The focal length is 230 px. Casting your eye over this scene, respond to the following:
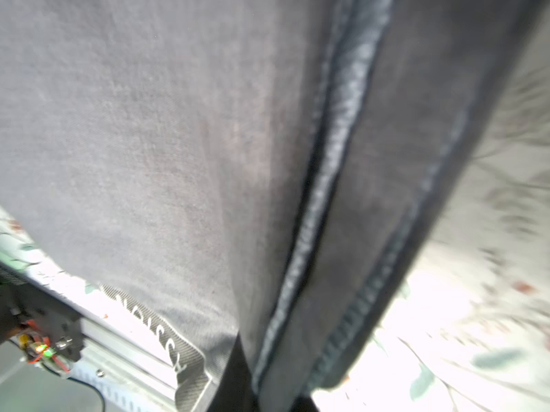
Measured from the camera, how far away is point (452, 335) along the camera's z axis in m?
0.127

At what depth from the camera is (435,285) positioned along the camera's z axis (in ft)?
0.398

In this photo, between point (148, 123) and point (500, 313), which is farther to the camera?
point (500, 313)

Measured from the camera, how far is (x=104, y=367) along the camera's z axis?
0.827ft

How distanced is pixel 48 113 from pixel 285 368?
0.439 feet

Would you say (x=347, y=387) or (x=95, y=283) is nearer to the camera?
(x=347, y=387)

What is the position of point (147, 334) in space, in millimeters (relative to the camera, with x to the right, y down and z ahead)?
(-118, 111, 211)

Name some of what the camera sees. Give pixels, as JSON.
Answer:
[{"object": "seamed hem", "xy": [320, 214]}]

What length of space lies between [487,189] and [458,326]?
69 mm

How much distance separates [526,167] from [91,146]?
0.180 metres

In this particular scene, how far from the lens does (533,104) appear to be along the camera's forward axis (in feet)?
0.295

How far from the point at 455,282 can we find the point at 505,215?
0.036m

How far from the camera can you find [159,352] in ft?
0.701

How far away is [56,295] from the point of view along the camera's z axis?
0.237 meters

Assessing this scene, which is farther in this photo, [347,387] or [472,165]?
[347,387]

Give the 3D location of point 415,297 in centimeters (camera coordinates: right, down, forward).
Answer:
(7.4, 4.5, 12.6)

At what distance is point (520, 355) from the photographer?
120mm

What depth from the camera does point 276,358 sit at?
0.075m
